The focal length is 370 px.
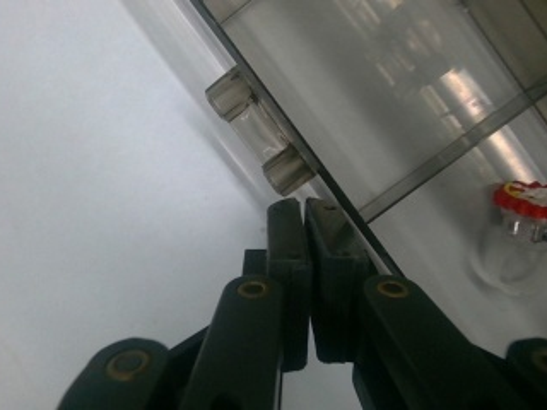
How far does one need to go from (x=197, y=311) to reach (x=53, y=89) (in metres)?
0.083

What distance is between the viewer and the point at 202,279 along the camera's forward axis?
117 mm

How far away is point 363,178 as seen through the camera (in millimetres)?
116

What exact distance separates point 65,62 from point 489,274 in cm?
14.8

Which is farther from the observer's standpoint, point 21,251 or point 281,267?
point 21,251

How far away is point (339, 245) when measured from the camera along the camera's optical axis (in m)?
0.075

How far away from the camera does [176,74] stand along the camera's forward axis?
0.114 metres

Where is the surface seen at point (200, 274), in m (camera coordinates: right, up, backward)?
(-0.023, -0.022, -0.117)

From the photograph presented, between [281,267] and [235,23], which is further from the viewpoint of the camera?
[235,23]

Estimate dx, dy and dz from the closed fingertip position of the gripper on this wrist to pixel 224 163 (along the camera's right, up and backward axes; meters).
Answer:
(-0.020, 0.019, -0.003)

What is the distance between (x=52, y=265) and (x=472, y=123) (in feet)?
0.457

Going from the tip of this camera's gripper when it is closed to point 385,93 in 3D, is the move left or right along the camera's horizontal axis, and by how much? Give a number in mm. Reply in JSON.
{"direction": "right", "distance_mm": 29}

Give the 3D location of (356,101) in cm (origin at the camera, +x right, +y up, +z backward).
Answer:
(2.5, 3.2, -11.5)

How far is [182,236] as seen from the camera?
11.6cm

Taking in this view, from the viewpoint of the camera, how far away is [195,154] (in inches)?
4.52

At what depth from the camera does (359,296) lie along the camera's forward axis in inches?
2.73

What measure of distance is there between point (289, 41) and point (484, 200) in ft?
0.256

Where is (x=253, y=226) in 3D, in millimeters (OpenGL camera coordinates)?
(-6, -7, -117)

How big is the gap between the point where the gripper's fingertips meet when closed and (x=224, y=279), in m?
0.027

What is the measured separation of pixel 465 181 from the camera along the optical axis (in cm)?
11.7

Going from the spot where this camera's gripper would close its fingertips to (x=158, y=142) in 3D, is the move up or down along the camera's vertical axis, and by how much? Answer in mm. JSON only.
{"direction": "up", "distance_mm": 26}

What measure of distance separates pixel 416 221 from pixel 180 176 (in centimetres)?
7.5

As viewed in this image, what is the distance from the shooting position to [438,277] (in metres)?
0.119

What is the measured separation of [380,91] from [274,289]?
0.078 m

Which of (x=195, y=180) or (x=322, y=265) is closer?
(x=322, y=265)
